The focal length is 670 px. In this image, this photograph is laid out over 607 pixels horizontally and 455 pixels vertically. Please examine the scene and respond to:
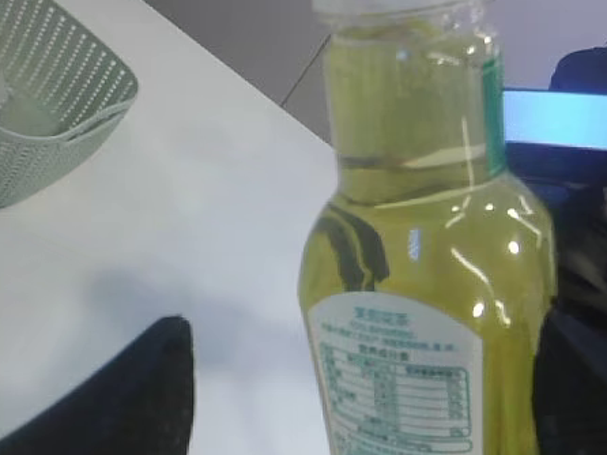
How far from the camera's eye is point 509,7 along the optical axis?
2.659 ft

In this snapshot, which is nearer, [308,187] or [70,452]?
[70,452]

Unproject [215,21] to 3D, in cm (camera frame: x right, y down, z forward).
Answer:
(-12.2, -28.8, 93.3)

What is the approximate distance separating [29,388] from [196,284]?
16.0cm

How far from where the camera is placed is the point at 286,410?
0.53 meters

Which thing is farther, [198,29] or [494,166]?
[198,29]

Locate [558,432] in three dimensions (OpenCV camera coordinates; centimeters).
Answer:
(4.1, 3.3, 10.7)

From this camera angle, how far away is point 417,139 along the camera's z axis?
11.8 cm

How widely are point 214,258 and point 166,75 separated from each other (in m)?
0.25

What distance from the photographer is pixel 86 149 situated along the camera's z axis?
0.54 meters

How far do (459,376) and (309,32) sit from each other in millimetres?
825

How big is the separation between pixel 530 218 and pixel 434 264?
0.94 inches

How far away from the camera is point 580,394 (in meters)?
0.10

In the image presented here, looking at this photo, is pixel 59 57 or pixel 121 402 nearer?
pixel 121 402

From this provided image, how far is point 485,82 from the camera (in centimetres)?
11.7

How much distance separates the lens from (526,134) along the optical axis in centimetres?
22.6

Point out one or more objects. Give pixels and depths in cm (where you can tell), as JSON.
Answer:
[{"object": "bottle", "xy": [429, 290], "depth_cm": 12.4}, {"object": "pale green basket", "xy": [66, 120]}]

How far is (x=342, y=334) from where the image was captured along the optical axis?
0.14 meters
